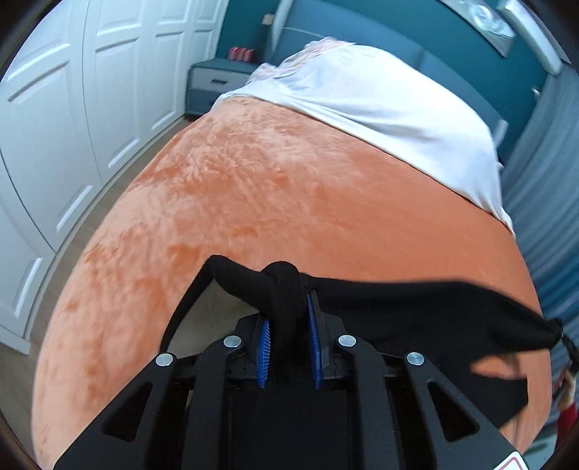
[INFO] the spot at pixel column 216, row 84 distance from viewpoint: 112.1 cm.
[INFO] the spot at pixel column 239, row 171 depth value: 41.3 cm.
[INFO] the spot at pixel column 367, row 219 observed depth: 44.8 cm.
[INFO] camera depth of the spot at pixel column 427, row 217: 54.9 cm.
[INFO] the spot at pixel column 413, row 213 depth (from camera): 52.9 cm.
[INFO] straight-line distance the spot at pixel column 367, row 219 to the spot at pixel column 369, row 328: 29.7 cm.
